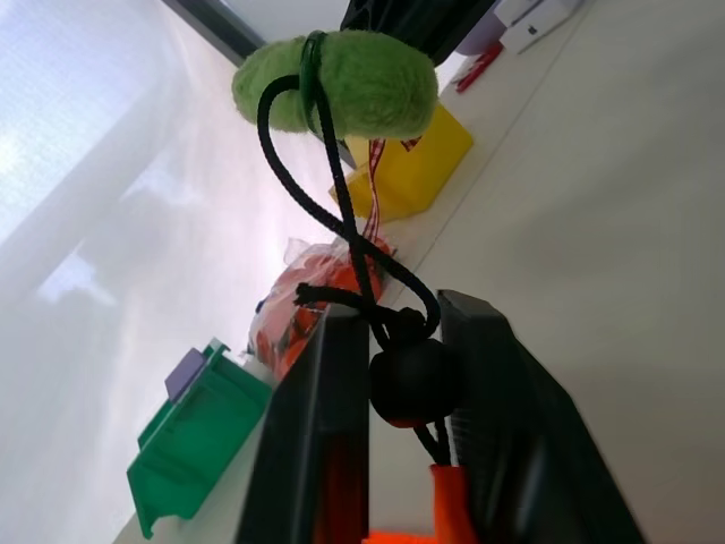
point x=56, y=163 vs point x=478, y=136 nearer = Point x=478, y=136
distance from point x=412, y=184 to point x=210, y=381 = 28.0 centimetres
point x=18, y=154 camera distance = 78.9 centimetres
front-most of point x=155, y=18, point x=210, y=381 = Point x=210, y=381
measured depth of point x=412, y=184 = 43.4 centimetres
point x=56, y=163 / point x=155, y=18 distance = 35.0 centimetres
